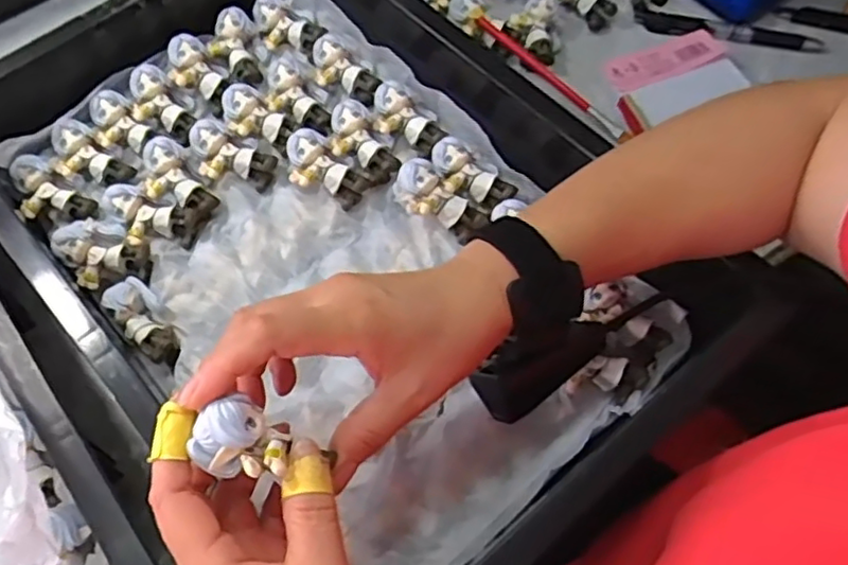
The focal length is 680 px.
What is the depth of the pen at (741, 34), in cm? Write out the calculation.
Opposite edges: (634, 18), (825, 49)
True span parallel to the image plane ≈ 15.1 cm
Span in pixels = √((825 − 634)² + (49 − 18)²) = 193 px
Distance = focal length × true span ÷ span in pixels = 680 × 15.1 ÷ 193 = 53.2 cm
